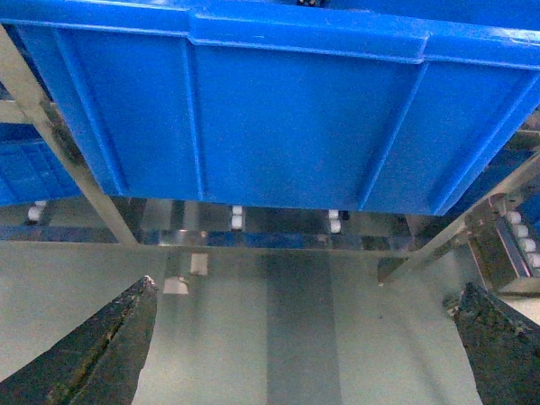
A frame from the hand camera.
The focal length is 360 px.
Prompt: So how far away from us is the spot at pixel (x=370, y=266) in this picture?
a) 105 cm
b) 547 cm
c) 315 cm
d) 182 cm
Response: a

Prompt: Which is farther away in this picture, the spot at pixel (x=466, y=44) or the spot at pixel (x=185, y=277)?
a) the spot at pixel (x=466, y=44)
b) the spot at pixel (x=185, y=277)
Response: b

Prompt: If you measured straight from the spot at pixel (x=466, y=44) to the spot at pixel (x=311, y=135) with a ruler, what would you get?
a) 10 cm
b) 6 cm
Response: a

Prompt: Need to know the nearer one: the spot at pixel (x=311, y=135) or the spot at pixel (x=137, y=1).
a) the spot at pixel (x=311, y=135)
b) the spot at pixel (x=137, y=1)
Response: b

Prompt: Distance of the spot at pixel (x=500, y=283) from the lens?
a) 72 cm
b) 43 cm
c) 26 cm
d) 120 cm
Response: a

